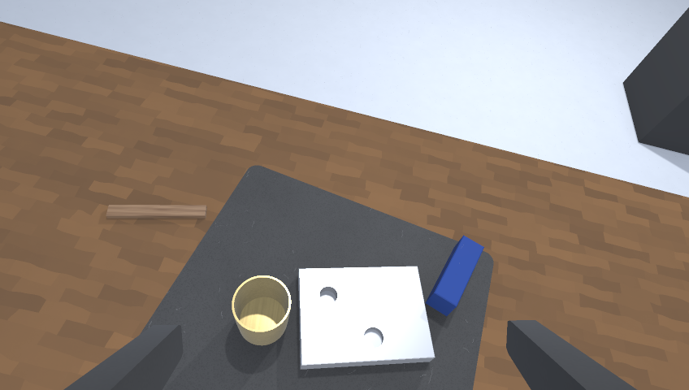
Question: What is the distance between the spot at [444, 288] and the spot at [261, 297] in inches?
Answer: 7

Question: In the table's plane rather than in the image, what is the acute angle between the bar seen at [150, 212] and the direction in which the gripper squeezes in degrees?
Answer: 4

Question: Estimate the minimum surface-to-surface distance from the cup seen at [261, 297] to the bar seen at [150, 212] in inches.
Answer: 4

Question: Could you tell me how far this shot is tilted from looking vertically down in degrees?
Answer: 35

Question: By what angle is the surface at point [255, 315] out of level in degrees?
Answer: 0

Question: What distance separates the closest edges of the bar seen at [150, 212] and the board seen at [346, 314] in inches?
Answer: 4

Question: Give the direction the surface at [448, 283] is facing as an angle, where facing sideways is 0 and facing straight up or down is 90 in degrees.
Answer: 90

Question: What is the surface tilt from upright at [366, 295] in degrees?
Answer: 90

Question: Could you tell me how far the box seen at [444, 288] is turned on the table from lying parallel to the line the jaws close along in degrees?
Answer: 58

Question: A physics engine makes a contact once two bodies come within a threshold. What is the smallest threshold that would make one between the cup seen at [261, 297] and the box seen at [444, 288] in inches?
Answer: 5

